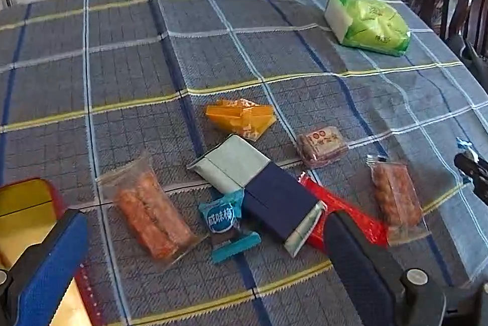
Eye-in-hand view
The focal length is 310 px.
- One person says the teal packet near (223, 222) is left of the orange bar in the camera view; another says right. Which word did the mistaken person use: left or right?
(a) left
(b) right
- a
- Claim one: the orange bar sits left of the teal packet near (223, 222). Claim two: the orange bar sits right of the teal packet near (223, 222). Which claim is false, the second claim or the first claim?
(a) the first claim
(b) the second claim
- b
